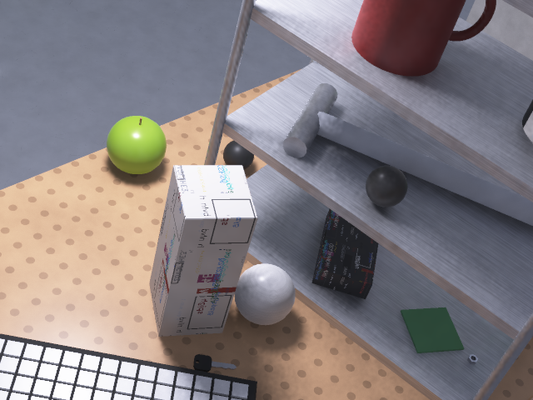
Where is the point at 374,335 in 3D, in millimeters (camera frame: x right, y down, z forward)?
(120, 151, 1007)

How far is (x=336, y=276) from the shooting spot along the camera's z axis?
40.32 inches

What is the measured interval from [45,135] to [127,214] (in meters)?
1.23

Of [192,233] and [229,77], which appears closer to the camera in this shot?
[192,233]

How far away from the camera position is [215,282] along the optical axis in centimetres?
91.1

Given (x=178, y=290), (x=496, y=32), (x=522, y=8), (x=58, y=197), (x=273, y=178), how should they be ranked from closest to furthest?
(x=522, y=8) < (x=178, y=290) < (x=58, y=197) < (x=273, y=178) < (x=496, y=32)

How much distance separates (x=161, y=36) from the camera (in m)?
2.62

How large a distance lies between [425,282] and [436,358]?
0.364ft

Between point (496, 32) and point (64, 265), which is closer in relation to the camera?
point (64, 265)

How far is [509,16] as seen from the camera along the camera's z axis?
161.1cm

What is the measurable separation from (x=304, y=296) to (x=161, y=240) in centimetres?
18.9

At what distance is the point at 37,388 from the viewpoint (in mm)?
864

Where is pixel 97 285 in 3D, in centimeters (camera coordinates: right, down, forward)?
(-18.5, 9.3, 98.7)

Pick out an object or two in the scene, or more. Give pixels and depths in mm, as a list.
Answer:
- tile (431, 330): 1027 mm
- ball (265, 294): 953 mm

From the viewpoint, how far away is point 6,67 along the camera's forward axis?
2.37 m

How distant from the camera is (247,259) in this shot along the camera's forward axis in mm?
1059

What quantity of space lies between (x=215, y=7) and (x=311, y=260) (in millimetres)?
1848

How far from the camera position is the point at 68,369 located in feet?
2.91
